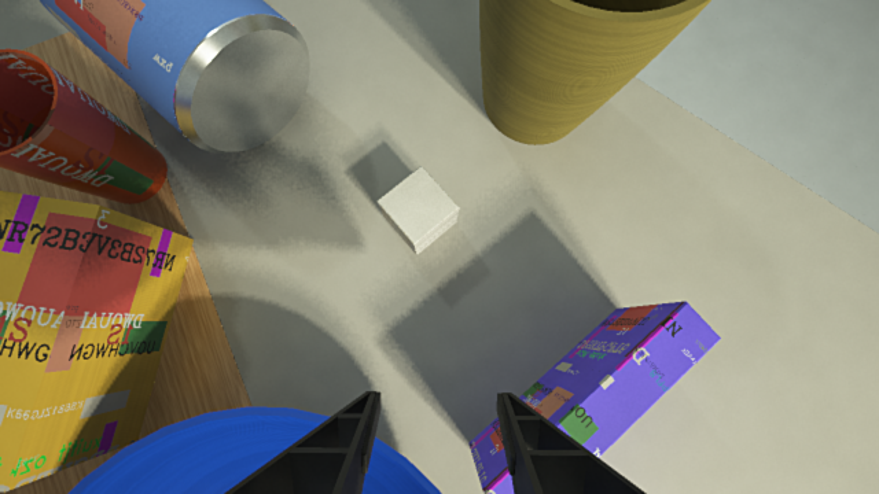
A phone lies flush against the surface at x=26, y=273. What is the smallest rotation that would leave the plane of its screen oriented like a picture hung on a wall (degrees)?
90
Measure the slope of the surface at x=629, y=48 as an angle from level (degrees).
86
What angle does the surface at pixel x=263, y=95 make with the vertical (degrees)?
0
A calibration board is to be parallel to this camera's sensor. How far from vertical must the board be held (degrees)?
78
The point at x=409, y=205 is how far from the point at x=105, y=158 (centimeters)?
13.9
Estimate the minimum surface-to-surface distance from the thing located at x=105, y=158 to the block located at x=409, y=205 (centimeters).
12.1
